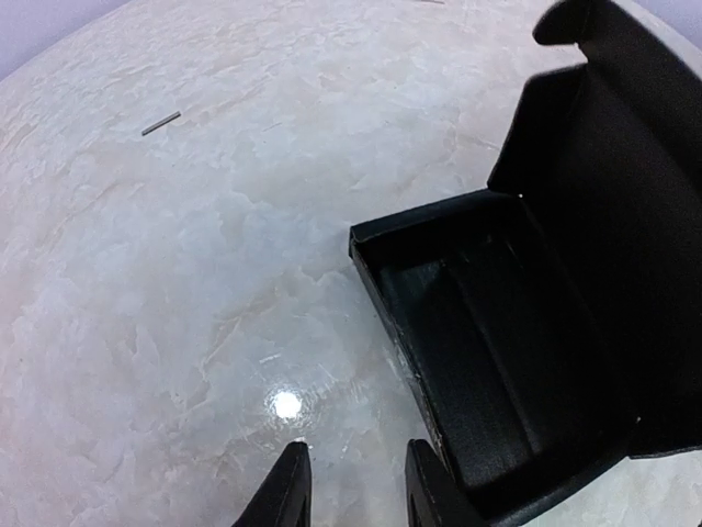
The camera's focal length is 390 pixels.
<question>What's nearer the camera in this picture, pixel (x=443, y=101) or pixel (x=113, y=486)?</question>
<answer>pixel (x=113, y=486)</answer>
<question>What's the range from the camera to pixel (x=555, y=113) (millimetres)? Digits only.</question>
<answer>127</answer>
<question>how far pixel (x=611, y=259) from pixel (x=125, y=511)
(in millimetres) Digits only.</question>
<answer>229</answer>
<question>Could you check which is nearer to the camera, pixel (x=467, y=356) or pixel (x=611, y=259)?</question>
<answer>pixel (x=611, y=259)</answer>
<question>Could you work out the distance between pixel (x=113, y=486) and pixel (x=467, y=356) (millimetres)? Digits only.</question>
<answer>170</answer>
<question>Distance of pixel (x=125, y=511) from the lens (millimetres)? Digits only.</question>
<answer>127</answer>
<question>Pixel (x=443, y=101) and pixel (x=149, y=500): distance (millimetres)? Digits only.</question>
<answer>276</answer>
